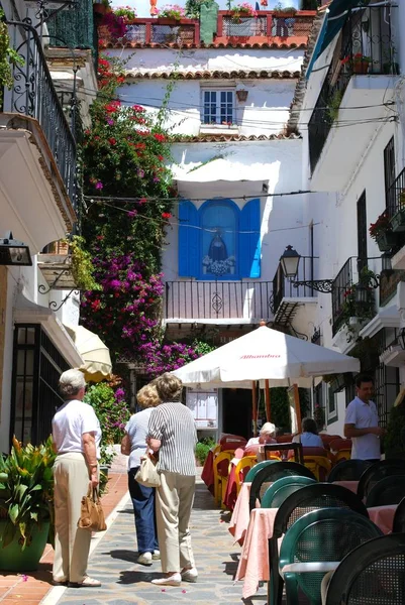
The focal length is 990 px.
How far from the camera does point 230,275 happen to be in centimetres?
2609

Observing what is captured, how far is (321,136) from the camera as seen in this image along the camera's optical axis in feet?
60.3

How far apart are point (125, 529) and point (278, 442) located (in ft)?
11.9

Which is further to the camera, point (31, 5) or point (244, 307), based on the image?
point (244, 307)

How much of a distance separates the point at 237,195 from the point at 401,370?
12526 mm

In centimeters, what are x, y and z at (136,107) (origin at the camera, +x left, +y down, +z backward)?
(174, -517, -2609)

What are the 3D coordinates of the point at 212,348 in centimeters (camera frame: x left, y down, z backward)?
(-26, 120, -2572)

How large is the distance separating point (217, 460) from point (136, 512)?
17.8ft

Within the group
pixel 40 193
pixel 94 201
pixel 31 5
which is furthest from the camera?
pixel 94 201

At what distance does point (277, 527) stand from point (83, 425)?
2455 mm

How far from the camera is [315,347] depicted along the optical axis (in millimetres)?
14438

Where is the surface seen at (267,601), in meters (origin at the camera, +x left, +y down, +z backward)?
(-0.45, 2.09, -6.89)

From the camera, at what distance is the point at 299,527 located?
17.4 ft

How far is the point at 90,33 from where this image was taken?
17469mm

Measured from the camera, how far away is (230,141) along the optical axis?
85.8 feet

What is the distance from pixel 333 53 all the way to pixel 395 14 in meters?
3.66

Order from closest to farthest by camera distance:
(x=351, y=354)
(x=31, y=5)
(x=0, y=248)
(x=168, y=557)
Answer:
(x=168, y=557)
(x=0, y=248)
(x=31, y=5)
(x=351, y=354)

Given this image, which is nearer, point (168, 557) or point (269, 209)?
point (168, 557)

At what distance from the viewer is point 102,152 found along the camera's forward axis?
25172 mm

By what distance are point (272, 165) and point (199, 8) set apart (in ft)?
17.6

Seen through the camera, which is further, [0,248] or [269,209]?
[269,209]

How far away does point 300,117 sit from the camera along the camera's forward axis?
25344 mm

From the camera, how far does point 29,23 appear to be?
1055 centimetres
